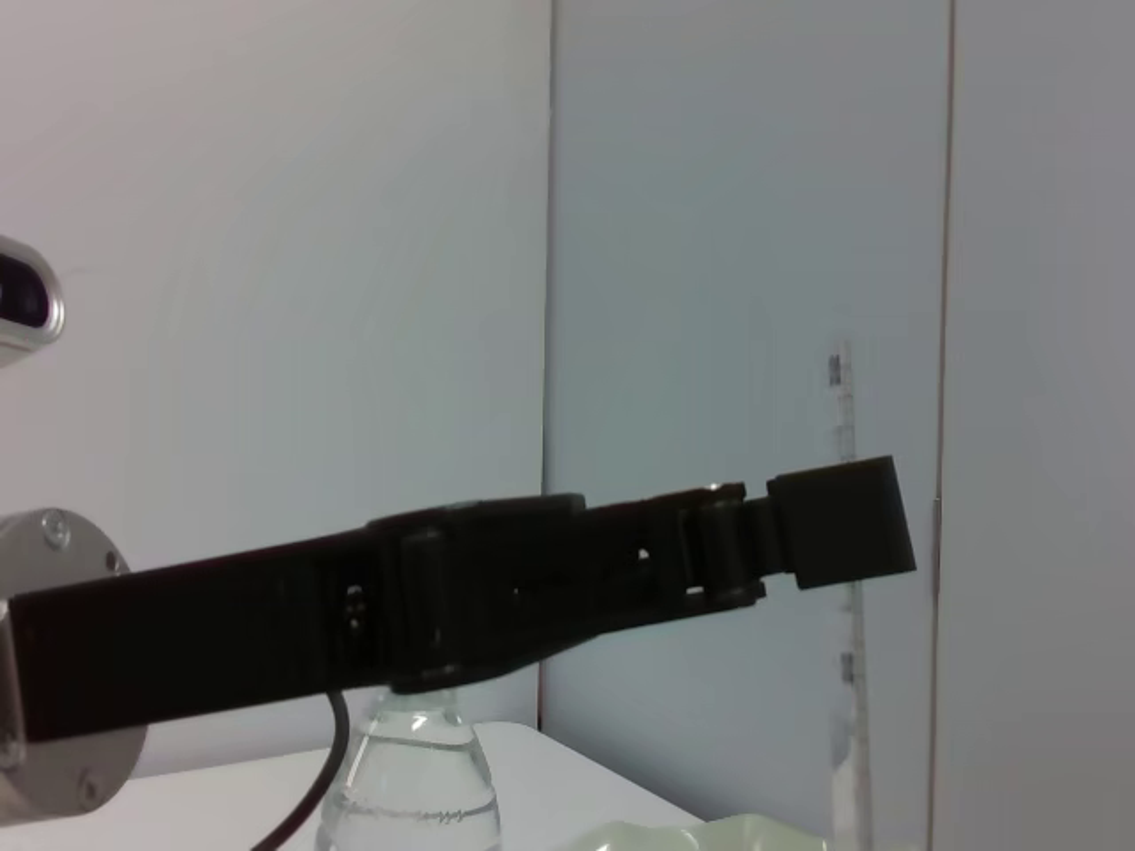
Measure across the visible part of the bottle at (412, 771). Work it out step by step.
Real span ≈ 4.7 cm
Edges: (341, 771), (488, 771)
Span in the image = 488 - 341 = 147 px
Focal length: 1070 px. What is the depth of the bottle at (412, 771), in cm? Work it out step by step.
Depth = focal length × real span / span in the image = 1070 × 4.7 / 147 = 34.2 cm
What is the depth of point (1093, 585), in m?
0.46
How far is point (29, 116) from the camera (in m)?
0.65
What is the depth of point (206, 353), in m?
0.72
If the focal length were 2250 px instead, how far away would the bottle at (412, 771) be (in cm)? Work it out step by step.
Depth = focal length × real span / span in the image = 2250 × 4.7 / 147 = 71.9 cm
